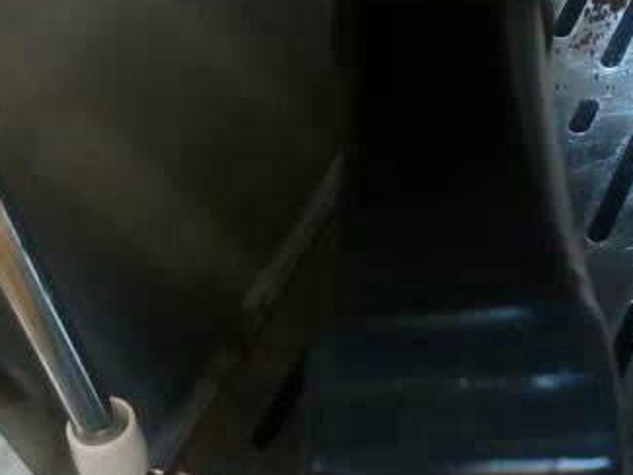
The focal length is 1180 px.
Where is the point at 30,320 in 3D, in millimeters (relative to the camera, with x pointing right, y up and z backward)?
(-46, -14, -196)

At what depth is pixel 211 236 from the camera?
253mm

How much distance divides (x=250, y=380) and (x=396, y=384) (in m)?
0.171

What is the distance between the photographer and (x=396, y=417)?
9.6cm

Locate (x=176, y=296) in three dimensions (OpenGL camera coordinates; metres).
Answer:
(-0.029, -0.012, -0.246)

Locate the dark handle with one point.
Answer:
[446, 180]

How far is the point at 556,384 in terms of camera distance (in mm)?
97

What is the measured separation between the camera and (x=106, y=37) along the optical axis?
0.661 feet

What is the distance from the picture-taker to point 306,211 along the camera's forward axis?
0.291m

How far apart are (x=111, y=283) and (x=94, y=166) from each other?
0.025 meters

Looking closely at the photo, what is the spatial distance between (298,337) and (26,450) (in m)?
0.072

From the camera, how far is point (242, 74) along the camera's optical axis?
0.809 feet

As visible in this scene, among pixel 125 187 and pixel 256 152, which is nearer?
pixel 125 187

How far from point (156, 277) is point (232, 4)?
55 mm

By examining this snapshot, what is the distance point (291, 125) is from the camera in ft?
0.893

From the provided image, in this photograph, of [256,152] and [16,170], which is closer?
[16,170]

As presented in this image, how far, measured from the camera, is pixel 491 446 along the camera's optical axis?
93 millimetres

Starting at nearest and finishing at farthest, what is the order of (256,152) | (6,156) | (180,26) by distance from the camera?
(6,156), (180,26), (256,152)
